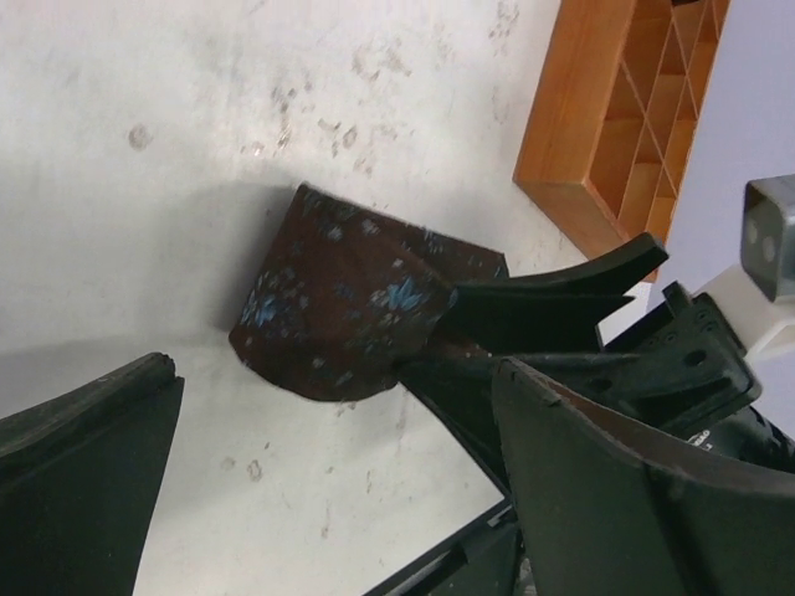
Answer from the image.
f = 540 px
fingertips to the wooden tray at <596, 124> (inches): 10.9
